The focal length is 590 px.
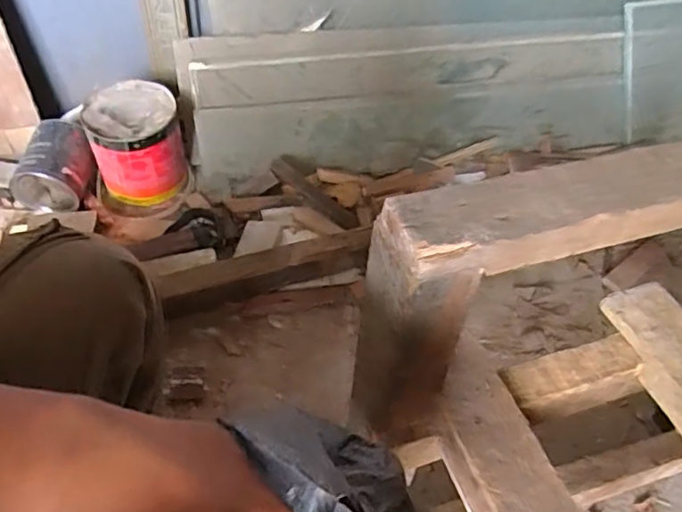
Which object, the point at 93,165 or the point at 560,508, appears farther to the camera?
the point at 93,165

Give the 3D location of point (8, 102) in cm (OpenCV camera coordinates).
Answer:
(-56.9, -26.3, 100.7)

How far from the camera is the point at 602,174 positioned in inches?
13.88

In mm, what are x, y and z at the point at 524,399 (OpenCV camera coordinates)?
(149, 116, 476)

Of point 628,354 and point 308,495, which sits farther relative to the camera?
point 628,354

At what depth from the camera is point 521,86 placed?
1.17m

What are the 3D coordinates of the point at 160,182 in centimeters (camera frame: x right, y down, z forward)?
(-32.2, -13.1, 104.5)

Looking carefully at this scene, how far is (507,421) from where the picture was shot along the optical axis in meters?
0.44

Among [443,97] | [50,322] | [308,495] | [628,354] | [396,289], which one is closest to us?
[308,495]

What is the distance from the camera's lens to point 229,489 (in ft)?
0.69

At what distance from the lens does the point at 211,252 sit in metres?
0.90

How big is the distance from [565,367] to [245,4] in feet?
2.92

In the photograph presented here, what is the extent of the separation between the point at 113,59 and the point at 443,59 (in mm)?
621

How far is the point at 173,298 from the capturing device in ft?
2.82

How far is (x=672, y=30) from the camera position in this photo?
1213 millimetres

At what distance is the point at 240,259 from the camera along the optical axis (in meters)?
0.89

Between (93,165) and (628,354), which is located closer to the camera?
(628,354)

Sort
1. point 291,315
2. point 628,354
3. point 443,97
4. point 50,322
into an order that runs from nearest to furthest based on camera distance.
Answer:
point 50,322 < point 628,354 < point 291,315 < point 443,97

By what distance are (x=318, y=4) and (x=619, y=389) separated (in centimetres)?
86.6

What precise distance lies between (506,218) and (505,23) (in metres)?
0.97

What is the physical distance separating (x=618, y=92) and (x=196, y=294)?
93.8 centimetres

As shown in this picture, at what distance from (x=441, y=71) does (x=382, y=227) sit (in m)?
0.88

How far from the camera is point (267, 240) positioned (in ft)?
3.35
